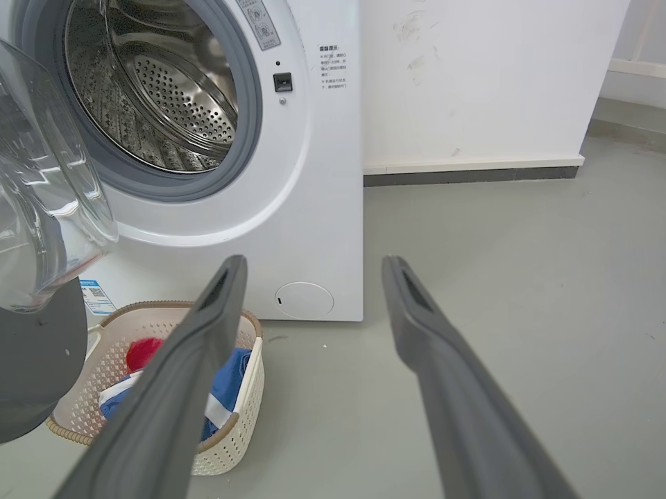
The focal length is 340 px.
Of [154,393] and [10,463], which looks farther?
[10,463]

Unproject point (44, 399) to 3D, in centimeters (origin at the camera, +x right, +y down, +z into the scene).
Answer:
(-22.1, 11.6, 24.2)

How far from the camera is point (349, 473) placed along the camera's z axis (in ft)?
1.674

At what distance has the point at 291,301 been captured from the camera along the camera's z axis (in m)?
0.658

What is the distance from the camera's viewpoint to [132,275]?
2.086 feet

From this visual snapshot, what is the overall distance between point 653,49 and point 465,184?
0.896 m

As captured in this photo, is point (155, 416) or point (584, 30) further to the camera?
point (584, 30)

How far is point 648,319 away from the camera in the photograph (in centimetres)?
68.7

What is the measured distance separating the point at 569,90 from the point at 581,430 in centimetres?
85.5

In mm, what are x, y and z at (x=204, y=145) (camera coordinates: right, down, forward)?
(-330, -267, 851)

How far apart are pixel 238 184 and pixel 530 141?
920 mm

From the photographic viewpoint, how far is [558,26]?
0.852 metres

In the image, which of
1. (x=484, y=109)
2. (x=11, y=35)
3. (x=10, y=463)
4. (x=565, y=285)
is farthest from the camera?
(x=484, y=109)

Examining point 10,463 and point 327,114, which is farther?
point 10,463

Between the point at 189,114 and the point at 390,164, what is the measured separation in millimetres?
610

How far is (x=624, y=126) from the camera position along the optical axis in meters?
1.241

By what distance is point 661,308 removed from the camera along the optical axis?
705 mm

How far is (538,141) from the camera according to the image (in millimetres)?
1040

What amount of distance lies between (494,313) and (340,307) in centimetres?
32.1

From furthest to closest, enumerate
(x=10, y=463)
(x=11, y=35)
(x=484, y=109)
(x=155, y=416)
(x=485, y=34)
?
(x=484, y=109) → (x=485, y=34) → (x=10, y=463) → (x=11, y=35) → (x=155, y=416)

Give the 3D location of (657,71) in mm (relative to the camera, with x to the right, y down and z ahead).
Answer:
(1173, -646, 1253)

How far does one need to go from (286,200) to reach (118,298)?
1.490 ft

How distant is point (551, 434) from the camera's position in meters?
0.539
